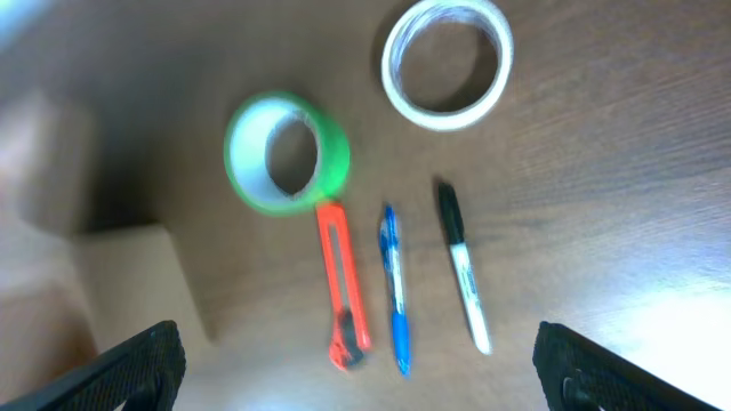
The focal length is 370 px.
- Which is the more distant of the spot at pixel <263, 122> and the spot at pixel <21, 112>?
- the spot at pixel <21, 112>
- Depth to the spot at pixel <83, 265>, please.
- approx. 17.1 inches
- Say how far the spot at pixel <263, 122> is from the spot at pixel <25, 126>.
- approx. 14.0 inches
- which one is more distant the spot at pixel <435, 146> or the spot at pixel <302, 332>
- the spot at pixel <302, 332>
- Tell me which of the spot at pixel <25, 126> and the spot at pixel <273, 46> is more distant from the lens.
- the spot at pixel <25, 126>
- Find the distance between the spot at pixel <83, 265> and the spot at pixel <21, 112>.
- approx. 8.1 inches
